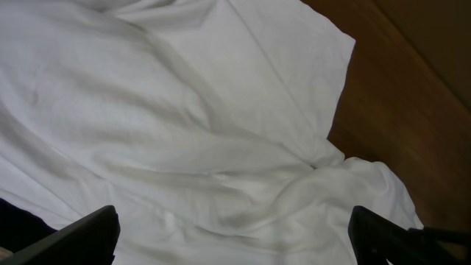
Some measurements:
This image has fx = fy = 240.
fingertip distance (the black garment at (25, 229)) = 19.9 centimeters.
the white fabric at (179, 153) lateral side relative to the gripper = Left.
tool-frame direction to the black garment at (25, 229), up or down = Down.
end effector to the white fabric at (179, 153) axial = 14.2 centimeters.
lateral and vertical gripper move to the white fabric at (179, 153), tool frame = Left 5.8 centimeters; down 5.5 centimeters.
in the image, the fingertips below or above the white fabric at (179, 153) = Below.
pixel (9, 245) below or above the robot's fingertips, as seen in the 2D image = Below.
